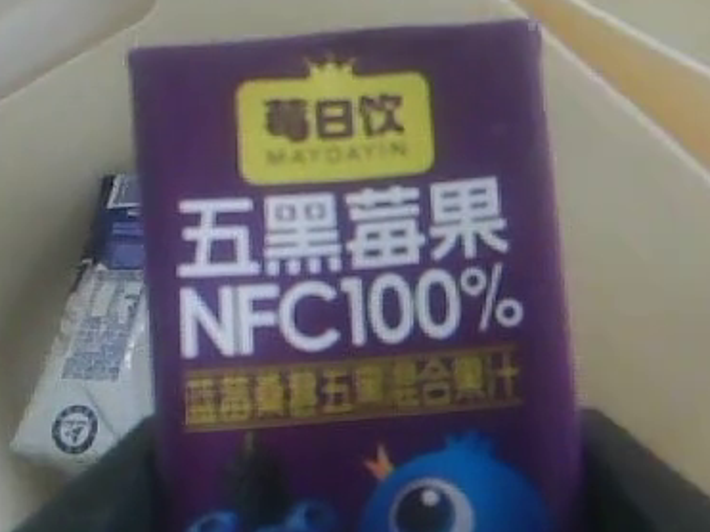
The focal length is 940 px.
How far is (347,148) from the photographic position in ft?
0.354

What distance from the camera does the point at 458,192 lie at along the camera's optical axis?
0.107 meters

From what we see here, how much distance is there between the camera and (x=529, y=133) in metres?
0.109

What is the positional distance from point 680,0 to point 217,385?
0.360m

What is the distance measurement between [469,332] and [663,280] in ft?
0.399

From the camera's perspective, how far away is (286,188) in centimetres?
10.7

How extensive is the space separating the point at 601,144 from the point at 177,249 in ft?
0.423

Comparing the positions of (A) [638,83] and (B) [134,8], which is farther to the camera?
(B) [134,8]

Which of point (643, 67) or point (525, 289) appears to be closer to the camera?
point (525, 289)

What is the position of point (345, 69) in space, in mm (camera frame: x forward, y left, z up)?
(109, 1, 23)

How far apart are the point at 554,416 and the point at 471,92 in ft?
0.125

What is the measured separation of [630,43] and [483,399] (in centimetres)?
12.4

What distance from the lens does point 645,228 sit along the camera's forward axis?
0.210 metres

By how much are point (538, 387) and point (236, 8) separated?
236mm

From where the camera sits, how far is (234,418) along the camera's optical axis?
4.08 inches

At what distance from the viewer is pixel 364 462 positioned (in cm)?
10.3

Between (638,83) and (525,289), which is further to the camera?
(638,83)

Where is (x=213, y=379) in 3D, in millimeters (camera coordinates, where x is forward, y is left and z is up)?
(104, 16, -13)

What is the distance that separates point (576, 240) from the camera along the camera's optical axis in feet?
0.781

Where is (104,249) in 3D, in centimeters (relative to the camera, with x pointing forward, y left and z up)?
(33.2, 8.8, 0.6)

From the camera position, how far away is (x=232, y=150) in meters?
0.108

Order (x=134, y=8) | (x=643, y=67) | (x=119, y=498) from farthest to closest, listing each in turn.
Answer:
1. (x=134, y=8)
2. (x=643, y=67)
3. (x=119, y=498)

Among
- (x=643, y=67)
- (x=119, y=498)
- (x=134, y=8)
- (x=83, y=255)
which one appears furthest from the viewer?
(x=83, y=255)
